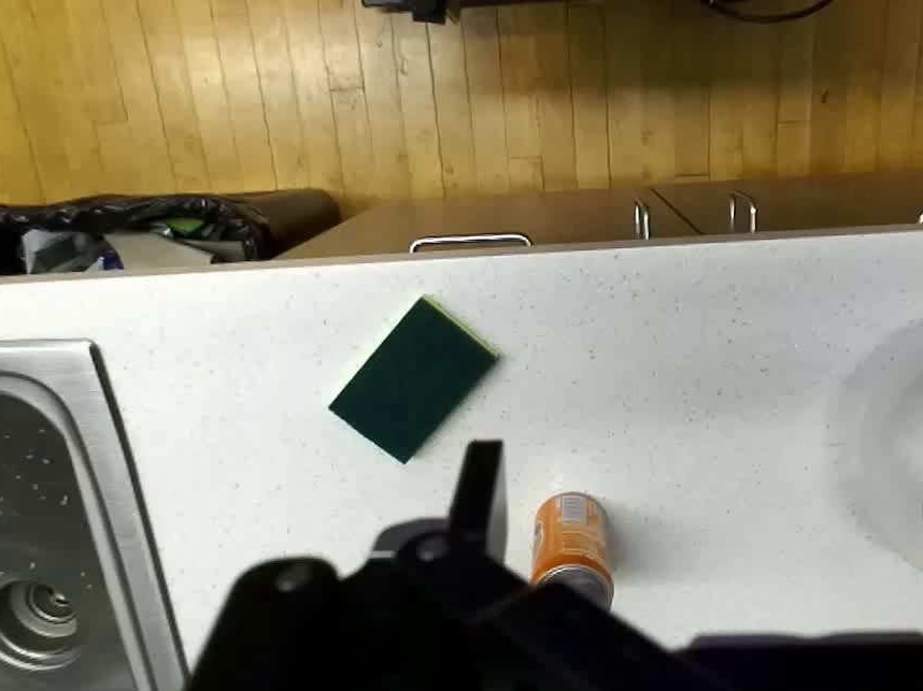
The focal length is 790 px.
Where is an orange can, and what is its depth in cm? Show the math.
Location: (569, 549)
Edges: (534, 547), (608, 551)
Size in the image = √((608 - 534)² + (551 - 547)²) = 74 px
Real size ≈ 5.2 cm
Distance = focal length × real size / size in the image = 790 × 5.2 / 74 = 55.5 cm
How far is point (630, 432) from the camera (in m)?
0.601
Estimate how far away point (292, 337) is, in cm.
57.4
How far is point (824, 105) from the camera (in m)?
1.424
